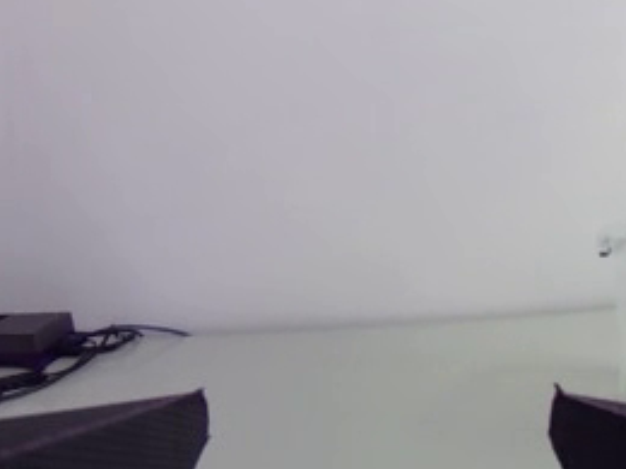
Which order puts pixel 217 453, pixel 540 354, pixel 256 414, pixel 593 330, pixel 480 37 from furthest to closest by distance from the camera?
pixel 480 37 → pixel 593 330 → pixel 540 354 → pixel 256 414 → pixel 217 453

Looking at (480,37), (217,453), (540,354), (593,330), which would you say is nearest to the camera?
(217,453)

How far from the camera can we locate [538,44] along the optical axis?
715 mm

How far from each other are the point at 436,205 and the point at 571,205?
205 millimetres

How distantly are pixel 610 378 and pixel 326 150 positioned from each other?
0.490 meters

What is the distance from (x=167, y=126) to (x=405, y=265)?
419 millimetres

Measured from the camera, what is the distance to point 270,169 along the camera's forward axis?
0.798 m

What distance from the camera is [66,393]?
63.9 centimetres

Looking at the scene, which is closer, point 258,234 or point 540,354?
point 540,354

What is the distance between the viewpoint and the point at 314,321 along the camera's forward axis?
82.4cm

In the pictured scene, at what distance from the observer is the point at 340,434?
489mm

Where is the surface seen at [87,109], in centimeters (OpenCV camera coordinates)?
(-36.9, -20.5, 82.2)

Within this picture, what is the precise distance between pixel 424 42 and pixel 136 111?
1.473 ft

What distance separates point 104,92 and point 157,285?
32.1 cm

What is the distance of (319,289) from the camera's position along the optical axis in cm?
81.5

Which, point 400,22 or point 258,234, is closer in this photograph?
point 400,22

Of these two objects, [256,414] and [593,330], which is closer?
[256,414]

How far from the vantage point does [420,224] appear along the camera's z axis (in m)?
0.780

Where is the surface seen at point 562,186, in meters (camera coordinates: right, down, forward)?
(0.364, -0.075, 0.741)

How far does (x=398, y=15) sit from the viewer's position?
2.420 feet

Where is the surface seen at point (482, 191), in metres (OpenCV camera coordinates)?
(0.244, -0.064, 0.760)

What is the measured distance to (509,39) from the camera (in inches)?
28.35

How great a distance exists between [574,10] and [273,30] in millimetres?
448
